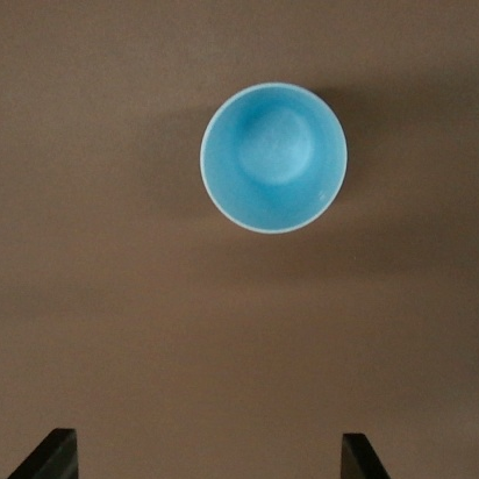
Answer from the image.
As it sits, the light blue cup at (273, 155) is 3 in tall.
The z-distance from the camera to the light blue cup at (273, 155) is 12 in.
